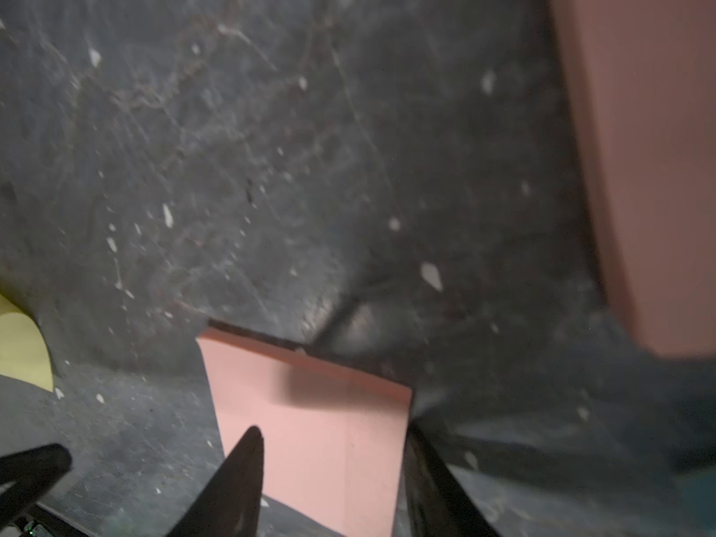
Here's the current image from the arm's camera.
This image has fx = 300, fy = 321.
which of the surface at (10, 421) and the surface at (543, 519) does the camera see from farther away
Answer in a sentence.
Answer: The surface at (10, 421) is further away.
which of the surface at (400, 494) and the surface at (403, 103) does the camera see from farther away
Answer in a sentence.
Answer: The surface at (400, 494) is further away.
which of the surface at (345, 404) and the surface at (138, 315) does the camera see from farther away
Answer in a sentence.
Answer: The surface at (138, 315) is further away.
